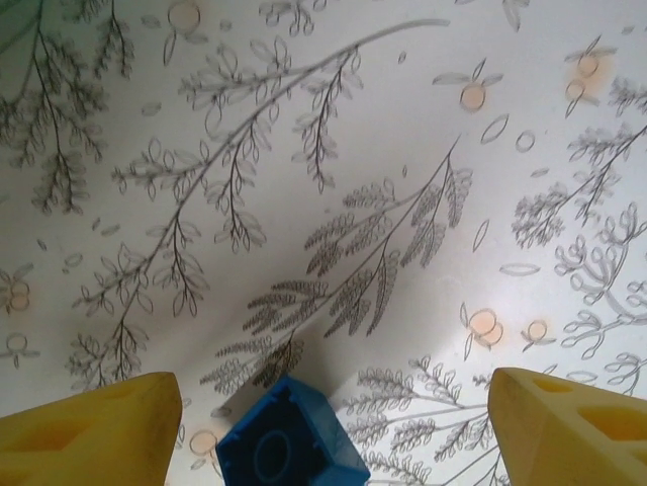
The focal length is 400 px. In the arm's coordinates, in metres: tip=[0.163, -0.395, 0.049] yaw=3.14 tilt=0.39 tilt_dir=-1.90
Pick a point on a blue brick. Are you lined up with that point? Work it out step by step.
Blue brick: at (291, 443)
Spot straight below the gripper: (320, 341)
Offset right in the image ≈ -0.011 m
Offset up in the image ≈ -0.019 m
Image right, in the arm's axes = (cos(yaw), sin(yaw)) = (cos(3.14), sin(3.14)) = (-1.000, 0.002)
Image up, in the arm's axes = (-sin(yaw), cos(yaw)) = (-0.002, -1.000)
Move = offset right · image right + offset up · image up = -0.011 · (-1.000, 0.002) + (-0.019) · (-0.002, -1.000) = (0.011, 0.019) m
New position = tip + move = (0.163, -0.395) + (0.011, 0.019) = (0.174, -0.376) m
Length of the move = √(0.011² + 0.019²) = 0.022 m
Lined up (within 0.02 m)? 0.022 ≥ 0.02, so no
